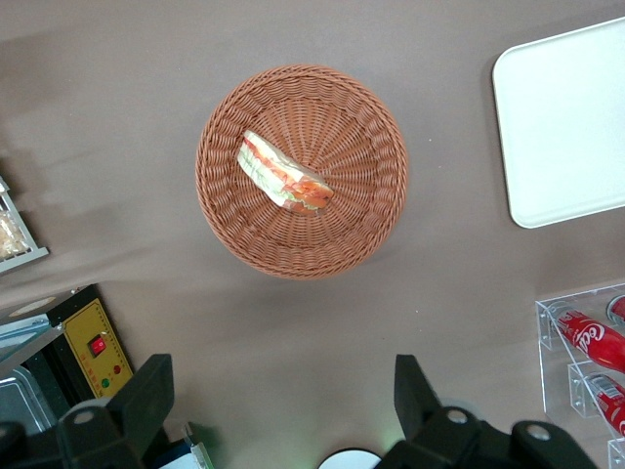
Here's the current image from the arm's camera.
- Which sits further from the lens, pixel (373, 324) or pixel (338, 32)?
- The more distant is pixel (373, 324).
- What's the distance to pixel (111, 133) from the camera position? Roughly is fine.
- Depth: 562 millimeters.
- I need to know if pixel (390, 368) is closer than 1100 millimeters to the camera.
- yes
